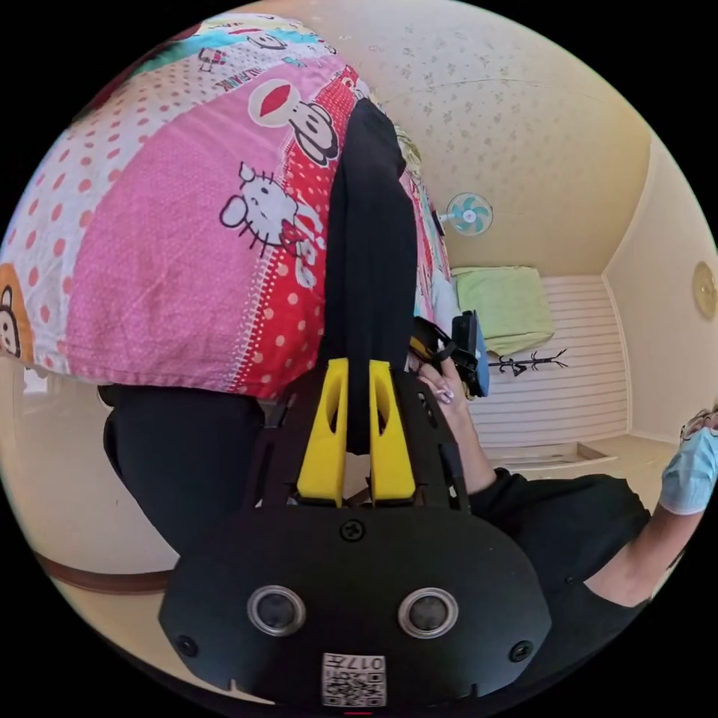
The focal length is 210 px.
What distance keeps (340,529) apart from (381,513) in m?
0.012

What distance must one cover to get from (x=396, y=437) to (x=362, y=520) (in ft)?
0.119

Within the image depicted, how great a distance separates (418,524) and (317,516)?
0.028m

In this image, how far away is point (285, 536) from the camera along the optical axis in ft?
0.138

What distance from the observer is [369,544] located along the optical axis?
42 millimetres

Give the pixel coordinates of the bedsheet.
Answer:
(172, 247)

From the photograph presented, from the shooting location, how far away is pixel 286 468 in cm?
6.6

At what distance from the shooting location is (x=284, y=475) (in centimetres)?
6.3

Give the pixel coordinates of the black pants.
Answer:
[371, 247]

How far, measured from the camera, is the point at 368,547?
4.1 centimetres

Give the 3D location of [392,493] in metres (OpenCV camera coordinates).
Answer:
(0.009, 0.041, 0.060)

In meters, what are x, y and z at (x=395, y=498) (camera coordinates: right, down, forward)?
(0.010, 0.043, 0.059)

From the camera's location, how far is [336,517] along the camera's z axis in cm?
4.8

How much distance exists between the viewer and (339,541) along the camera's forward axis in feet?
0.140

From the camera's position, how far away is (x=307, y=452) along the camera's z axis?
0.072 meters
